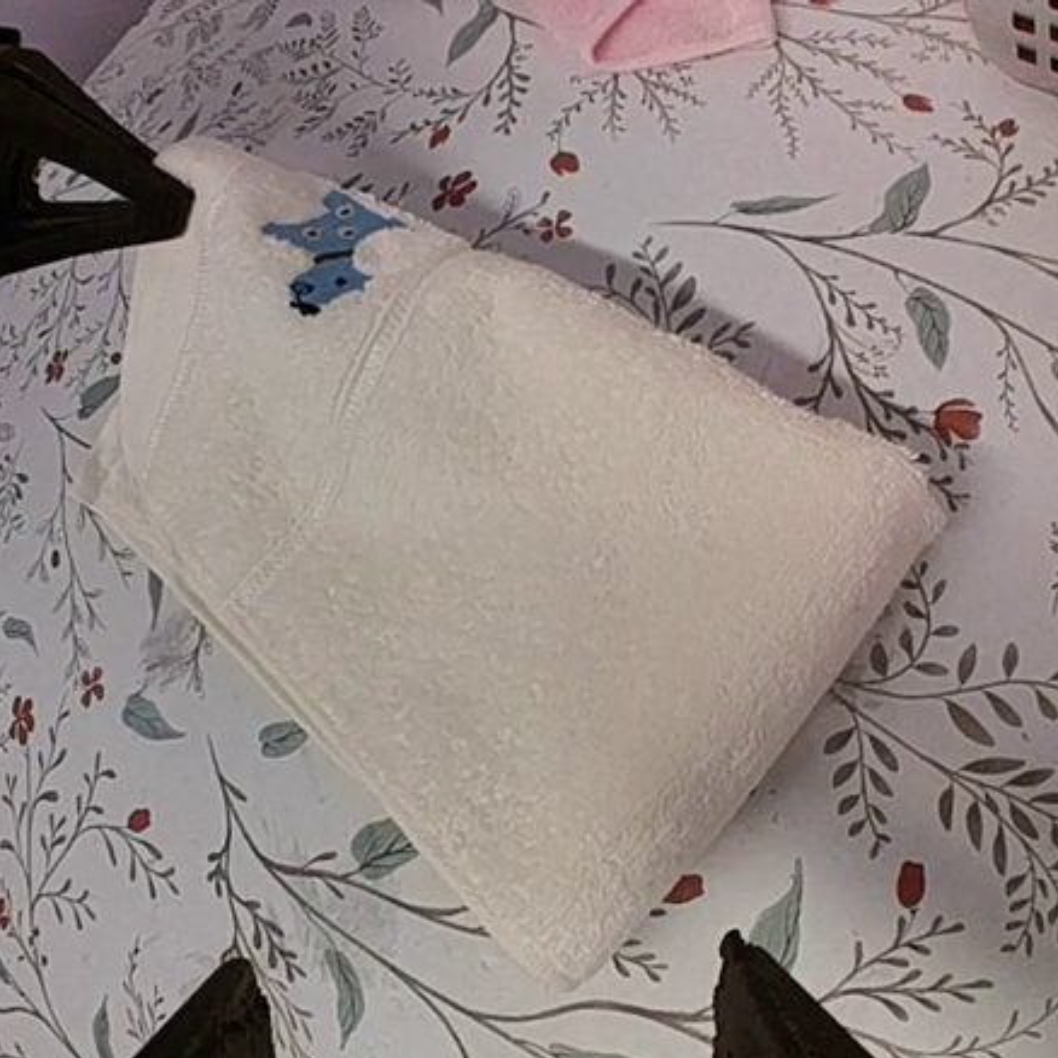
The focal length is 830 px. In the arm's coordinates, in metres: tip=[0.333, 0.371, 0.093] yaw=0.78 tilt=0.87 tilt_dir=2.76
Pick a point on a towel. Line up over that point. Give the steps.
Towel: at (539, 561)
Spot straight below the gripper: (638, 938)
Gap right in the picture ~ -0.017 m
Gap up in the picture ~ 0.081 m
Picture right, in the arm's axes = (cos(yaw), sin(yaw)) = (cos(0.78), sin(0.78)) = (0.711, 0.703)
Picture up, in the arm's axes = (-sin(yaw), cos(yaw)) = (-0.703, 0.711)
Move = gap right * picture right + gap up * picture up = -0.017 * (0.711, 0.703) + 0.081 * (-0.703, 0.711) = (-0.069, 0.046) m
Target = tip + move = (0.333, 0.371) + (-0.069, 0.046) = (0.264, 0.417) m
Distance to move = sqrt((-0.069)**2 + 0.046**2) = 0.083 m
Already lined up (within 0.02 m)? 0.083 >= 0.02, so no
